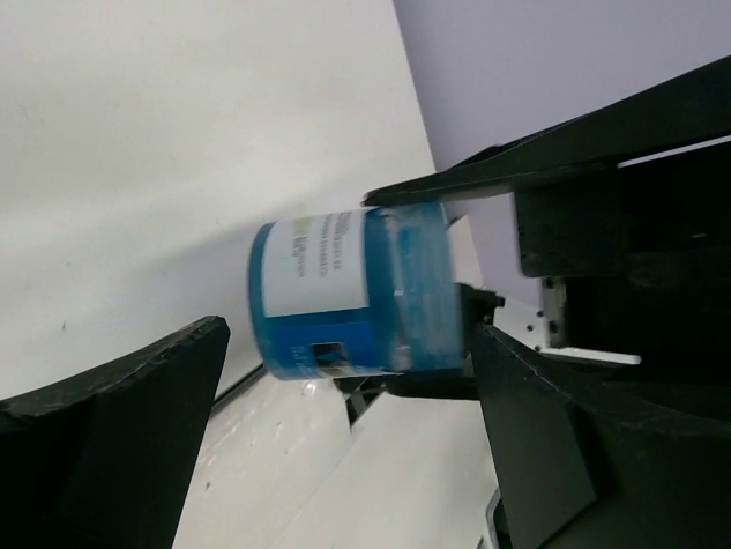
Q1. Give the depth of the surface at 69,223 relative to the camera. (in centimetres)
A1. 30.3 cm

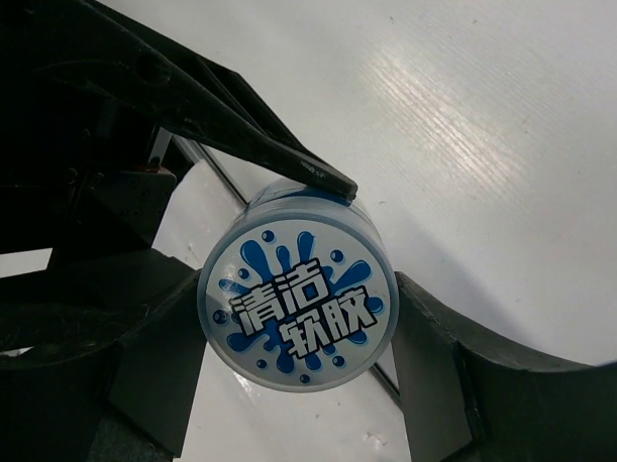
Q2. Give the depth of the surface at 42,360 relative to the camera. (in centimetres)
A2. 6.5 cm

